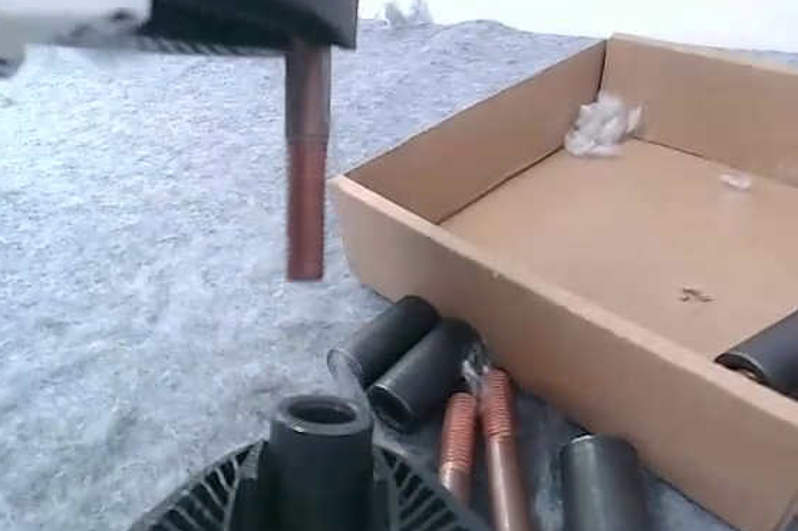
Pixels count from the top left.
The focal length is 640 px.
(1) For this photo, is the black sleeve or the hanging bolt closer to the camera? Answer in a sentence.
Solution: Of the black sleeve and the hanging bolt, the shallower in depth is the black sleeve.
(2) Measure the straight-line distance from the black sleeve near column 313, row 523 to the hanging bolt near column 306, row 172. Answer in a sentence.
Solution: The straight-line distance between the black sleeve and the hanging bolt is 7 cm.
(3) Report the longest visible dimension of the hanging bolt. Answer in a sentence.
Solution: End to end, the hanging bolt spans about 5 cm.
